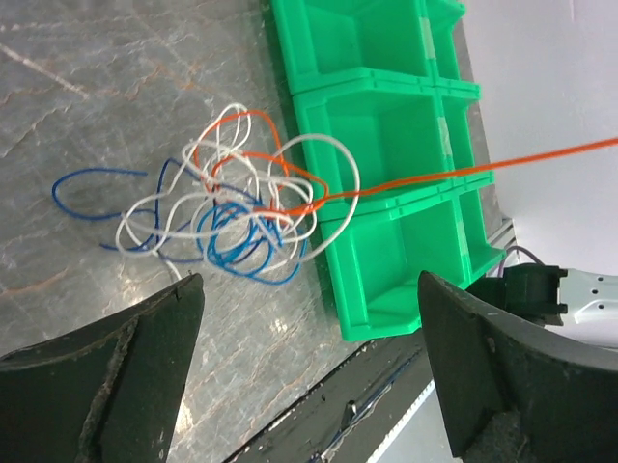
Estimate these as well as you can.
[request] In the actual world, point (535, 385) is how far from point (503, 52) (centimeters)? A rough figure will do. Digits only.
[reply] 81
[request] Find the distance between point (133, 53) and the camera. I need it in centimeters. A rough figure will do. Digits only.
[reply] 27
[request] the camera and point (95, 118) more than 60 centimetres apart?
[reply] no
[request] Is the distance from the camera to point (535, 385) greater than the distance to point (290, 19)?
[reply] no
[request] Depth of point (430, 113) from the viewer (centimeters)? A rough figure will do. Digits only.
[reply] 44
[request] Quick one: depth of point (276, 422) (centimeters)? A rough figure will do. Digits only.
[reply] 34
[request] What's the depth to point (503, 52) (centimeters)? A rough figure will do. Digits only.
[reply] 72
